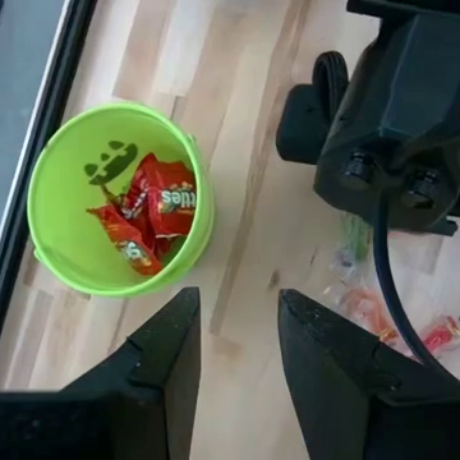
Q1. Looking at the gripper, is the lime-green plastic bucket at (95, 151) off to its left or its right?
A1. left

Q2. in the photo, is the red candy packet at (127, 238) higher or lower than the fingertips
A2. higher

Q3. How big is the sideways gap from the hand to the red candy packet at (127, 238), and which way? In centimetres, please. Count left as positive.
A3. +7.4

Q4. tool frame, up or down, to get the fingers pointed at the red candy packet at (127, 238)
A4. down

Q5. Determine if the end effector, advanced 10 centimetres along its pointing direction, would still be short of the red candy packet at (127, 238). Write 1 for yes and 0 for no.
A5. 1

